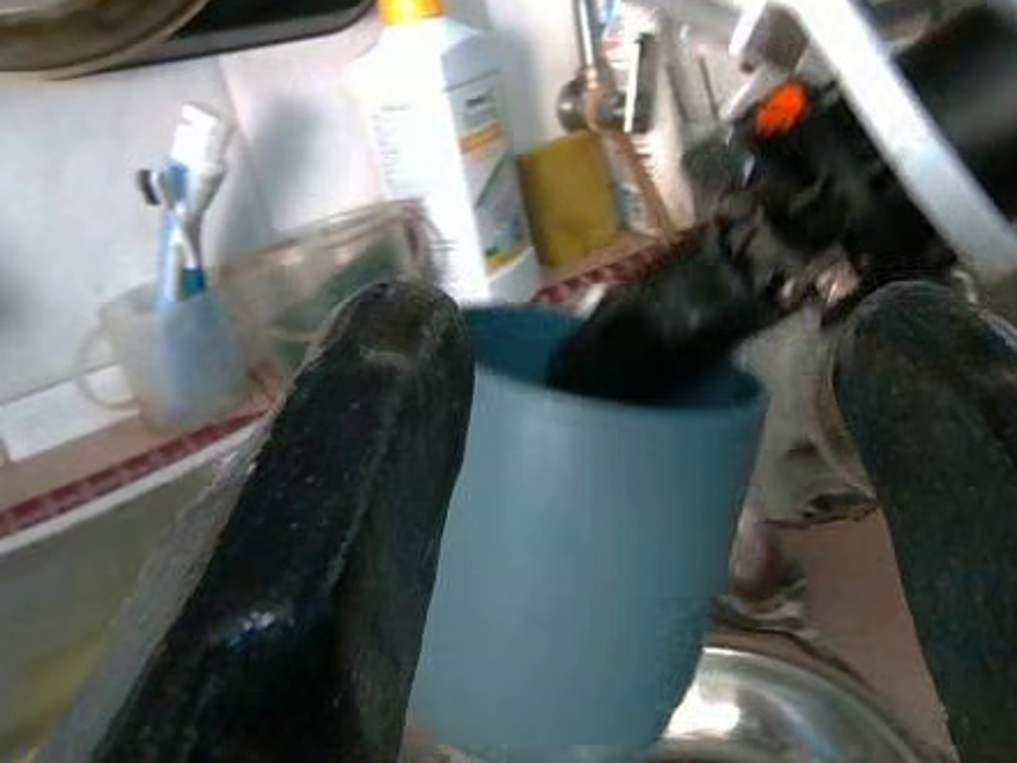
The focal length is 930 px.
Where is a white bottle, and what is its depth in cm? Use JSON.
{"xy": [430, 79], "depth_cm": 56.1}
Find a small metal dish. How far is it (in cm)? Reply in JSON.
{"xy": [773, 736], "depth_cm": 26.7}
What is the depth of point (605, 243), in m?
0.730
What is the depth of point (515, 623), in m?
0.195
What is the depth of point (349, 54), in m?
0.627
